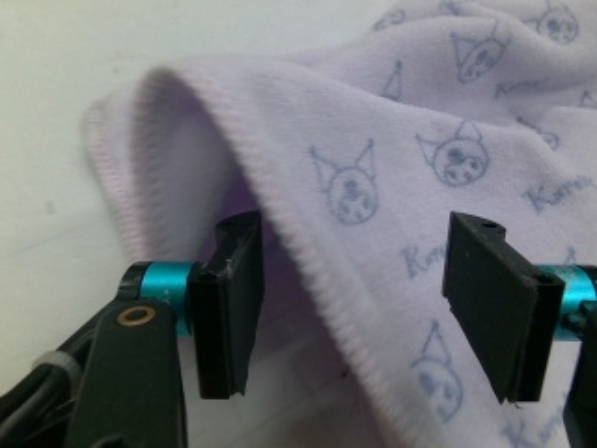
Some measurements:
Question: please estimate depth for pixel x=441, y=353
Use inches. Reply in plain English.
Answer: Pixel x=441, y=353 sits about 4.0 inches away.

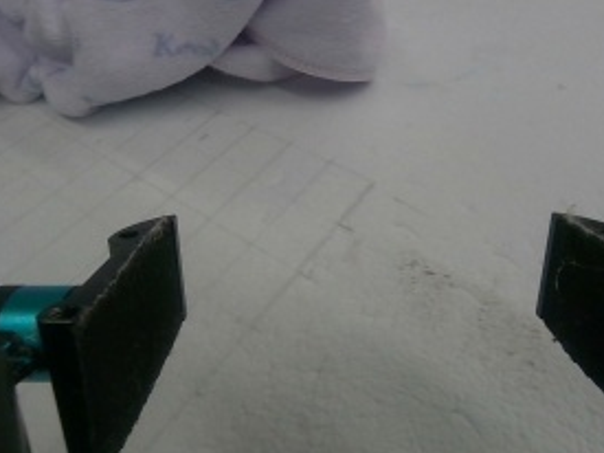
Question: please estimate depth for pixel x=427, y=335
Use inches. Reply in plain English.
Answer: Pixel x=427, y=335 sits about 5.5 inches away.

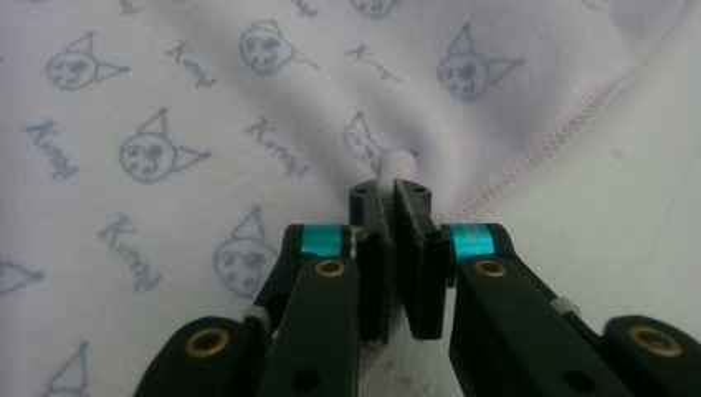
Question: please estimate depth for pixel x=280, y=110
Use inches. Reply in plain English.
Answer: Pixel x=280, y=110 sits about 5.0 inches away.

